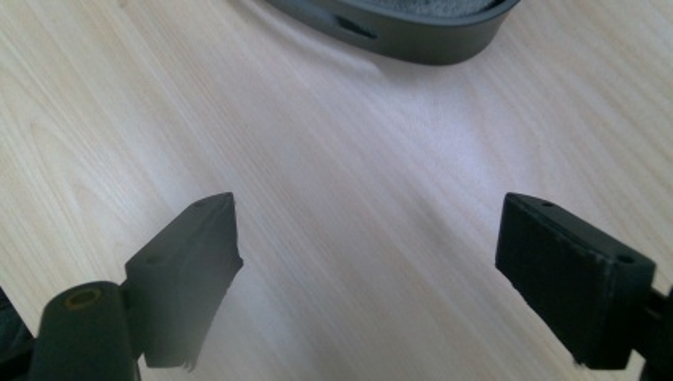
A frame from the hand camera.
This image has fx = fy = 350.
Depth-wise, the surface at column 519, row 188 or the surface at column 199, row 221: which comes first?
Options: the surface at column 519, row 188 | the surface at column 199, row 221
the surface at column 199, row 221
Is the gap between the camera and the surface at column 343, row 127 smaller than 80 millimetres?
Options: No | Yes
No
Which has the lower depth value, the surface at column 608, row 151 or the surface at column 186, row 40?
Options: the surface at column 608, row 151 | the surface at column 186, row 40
the surface at column 608, row 151
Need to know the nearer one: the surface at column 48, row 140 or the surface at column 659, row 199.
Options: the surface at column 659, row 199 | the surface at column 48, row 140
the surface at column 659, row 199
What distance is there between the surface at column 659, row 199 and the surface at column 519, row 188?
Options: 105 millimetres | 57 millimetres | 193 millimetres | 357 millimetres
57 millimetres
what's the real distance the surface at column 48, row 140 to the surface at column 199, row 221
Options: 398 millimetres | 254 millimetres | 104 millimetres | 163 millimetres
163 millimetres
